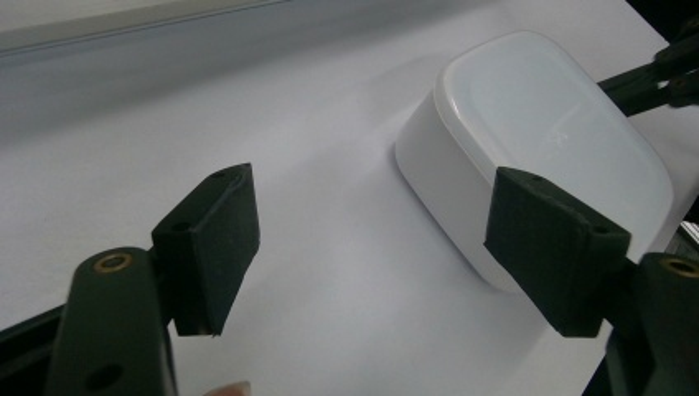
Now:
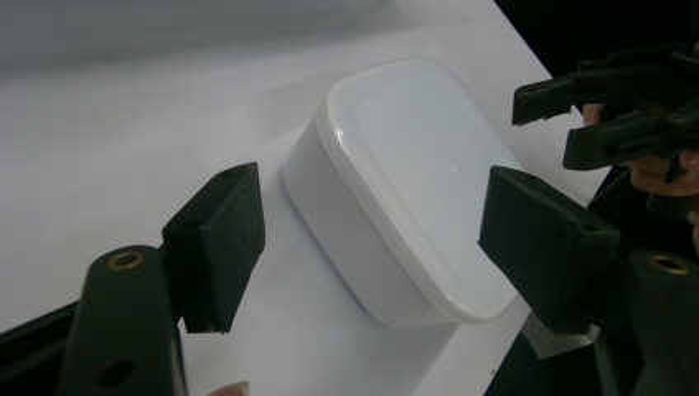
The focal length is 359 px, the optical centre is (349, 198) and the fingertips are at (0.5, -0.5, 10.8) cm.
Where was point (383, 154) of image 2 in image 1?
[497, 125]
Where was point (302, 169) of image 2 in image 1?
[416, 143]
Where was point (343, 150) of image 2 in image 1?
[460, 122]
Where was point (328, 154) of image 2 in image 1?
[446, 126]
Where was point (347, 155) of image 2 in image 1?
[464, 126]
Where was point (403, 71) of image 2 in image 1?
[508, 46]
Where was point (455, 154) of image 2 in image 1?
[567, 123]
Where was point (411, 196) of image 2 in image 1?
[528, 164]
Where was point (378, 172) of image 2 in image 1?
[495, 142]
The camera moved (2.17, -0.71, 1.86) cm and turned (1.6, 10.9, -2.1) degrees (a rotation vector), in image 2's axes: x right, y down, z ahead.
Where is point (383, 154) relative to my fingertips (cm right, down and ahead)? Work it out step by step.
Match in image 1: (497, 125)
Lens distortion: small
With the camera's turn undone = (497, 125) rotated by (-1.6, -10.9, 2.1) degrees = (424, 143)
Shift in x = 424 − 383 = 41 px
Pixels from centre = 424 − 349 = 75 px
Depth = (focal length × move right − pixels from centre × move ahead) ÷ shift = (359 × 2.17 − 75 × 1.86) ÷ 41 = (779.03 − 139.5) ÷ 41 = 639.53 ÷ 41 = 15.6 cm
Right of the camera = (x − centre x) × depth ÷ focal length = (383 − 349) × 15.6 ÷ 359 = 1.5 cm
Down from the camera = (y − centre y) × depth ÷ focal length = (154 − 198) × 15.6 ÷ 359 = -1.9 cm
From the fingertips = (right, down, depth) − fingertips = (1.5, -1.9, 15.6) − (0.5, -0.5, 10.8) = (1.0, -1.4, 4.8) cm
Between the fingers? no
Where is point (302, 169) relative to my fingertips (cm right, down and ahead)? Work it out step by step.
Match in image 1: (416, 143)
Lens distortion: small
With the camera's turn undone = (416, 143) rotated by (-1.6, -10.9, 2.1) degrees = (349, 155)
Shift in x = 349 − 302 = 47 px
Pixels from centre = 349 − 349 = 0 px
Depth = (focal length × move right − pixels from centre × move ahead) ÷ shift = (359 × 2.17 − 0 × 1.86) ÷ 47 = (779.03 − 0) ÷ 47 = 779.03 ÷ 47 = 16.6 cm
Right of the camera = (x − centre x) × depth ÷ focal length = (302 − 349) × 16.6 ÷ 359 = -2.2 cm
Down from the camera = (y − centre y) × depth ÷ focal length = (169 − 198) × 16.6 ÷ 359 = -1.3 cm
From the fingertips = (right, down, depth) − fingertips = (-2.2, -1.3, 16.6) − (0.5, -0.5, 10.8) = (-2.7, -0.8, 5.8) cm
Between the fingers? no
